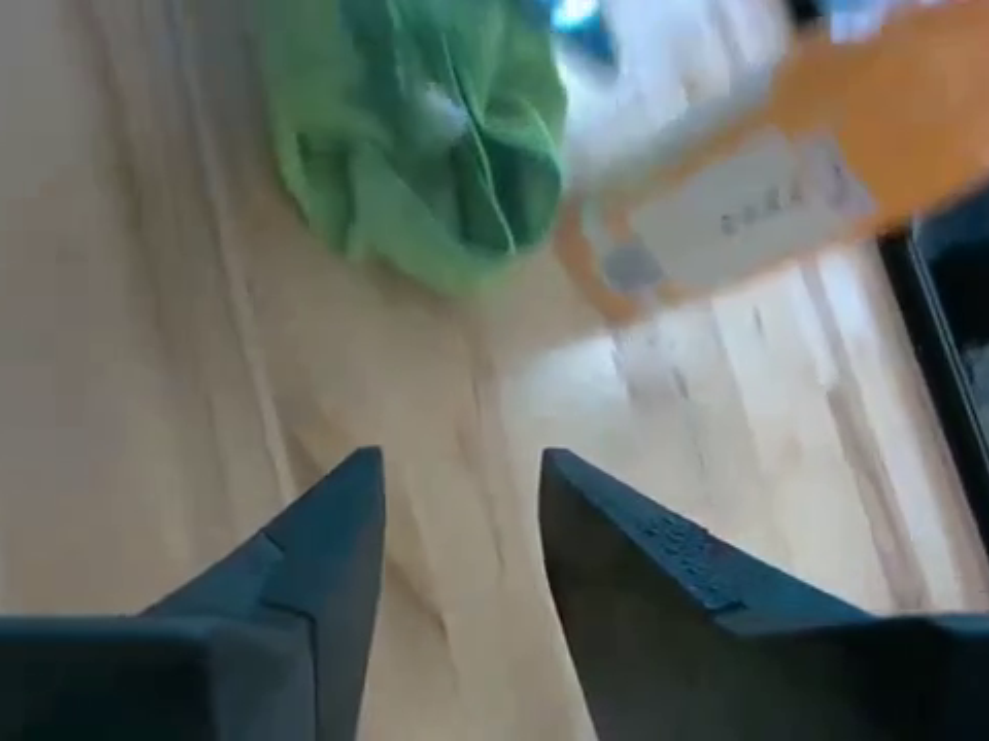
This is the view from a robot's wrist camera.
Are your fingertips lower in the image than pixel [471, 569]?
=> no
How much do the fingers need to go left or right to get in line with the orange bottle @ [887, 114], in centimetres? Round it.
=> right 15cm
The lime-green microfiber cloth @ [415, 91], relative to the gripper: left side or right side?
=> left
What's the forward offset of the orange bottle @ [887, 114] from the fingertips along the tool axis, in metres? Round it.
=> ~0.14m
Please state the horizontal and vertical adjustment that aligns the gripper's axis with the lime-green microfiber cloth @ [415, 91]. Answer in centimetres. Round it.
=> left 1cm, then up 7cm
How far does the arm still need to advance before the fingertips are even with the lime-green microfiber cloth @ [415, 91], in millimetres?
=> ~175mm
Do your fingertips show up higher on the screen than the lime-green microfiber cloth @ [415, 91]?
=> no
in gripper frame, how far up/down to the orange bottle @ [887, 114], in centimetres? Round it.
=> up 6cm
